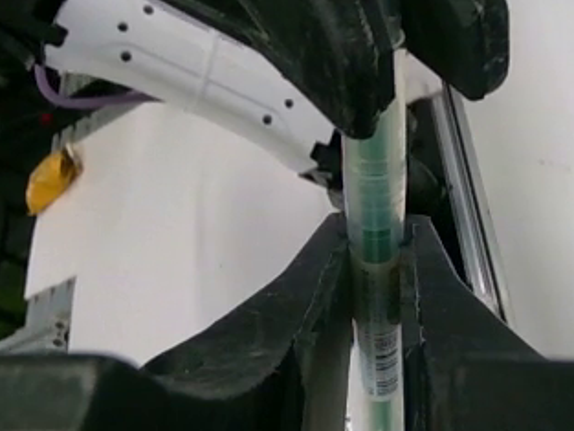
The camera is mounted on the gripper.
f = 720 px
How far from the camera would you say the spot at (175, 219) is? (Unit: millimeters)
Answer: Looks like 838 mm.
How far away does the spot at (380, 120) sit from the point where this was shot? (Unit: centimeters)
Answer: Maybe 10.1 cm.
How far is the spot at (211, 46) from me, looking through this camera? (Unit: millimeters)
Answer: The camera is 492 mm from the spot at (211, 46).
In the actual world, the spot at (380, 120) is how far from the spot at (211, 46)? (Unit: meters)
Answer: Roughly 0.409 m in a straight line.
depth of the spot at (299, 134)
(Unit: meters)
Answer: Estimated at 0.508 m.
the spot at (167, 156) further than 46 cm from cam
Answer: yes
